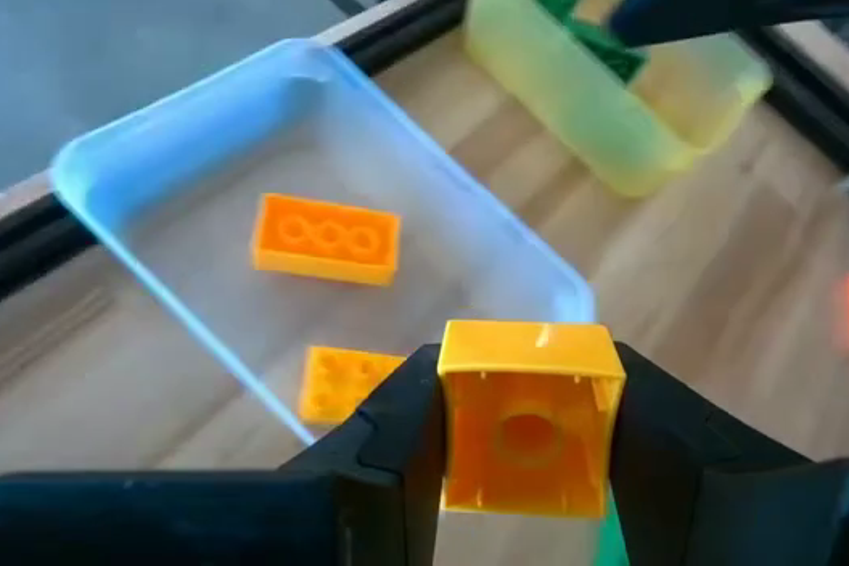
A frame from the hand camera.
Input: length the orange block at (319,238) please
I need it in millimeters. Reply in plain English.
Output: The estimate for the length of the orange block at (319,238) is 66 millimeters.
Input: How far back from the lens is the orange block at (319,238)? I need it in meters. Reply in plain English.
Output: The orange block at (319,238) has a depth from the camera of 0.245 meters.
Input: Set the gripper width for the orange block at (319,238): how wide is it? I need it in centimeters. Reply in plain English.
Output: The real-world width of the orange block at (319,238) is close to 3.6 centimeters.
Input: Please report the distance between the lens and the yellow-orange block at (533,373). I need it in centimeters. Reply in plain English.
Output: The camera sees the yellow-orange block at (533,373) at a depth of 8.4 centimeters.
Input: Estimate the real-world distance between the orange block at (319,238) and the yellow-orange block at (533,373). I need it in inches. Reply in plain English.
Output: The distance of the orange block at (319,238) from the yellow-orange block at (533,373) is about 7.2 inches.
